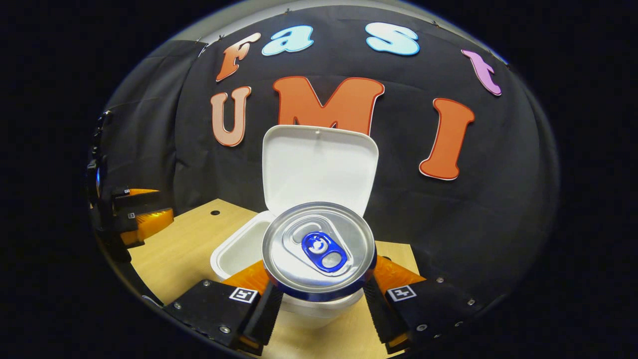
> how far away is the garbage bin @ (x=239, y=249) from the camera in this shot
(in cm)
Roughly 21.7cm from the viewpoint.
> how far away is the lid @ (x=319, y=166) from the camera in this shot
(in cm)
Roughly 25.4cm from the viewpoint.
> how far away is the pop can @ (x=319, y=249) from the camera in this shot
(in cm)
Roughly 8.8cm from the viewpoint.
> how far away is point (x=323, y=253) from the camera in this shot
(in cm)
Roughly 8.7cm from the viewpoint.
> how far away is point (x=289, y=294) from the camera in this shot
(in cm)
Roughly 7.7cm from the viewpoint.
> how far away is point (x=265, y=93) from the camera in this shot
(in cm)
Roughly 45.1cm from the viewpoint.
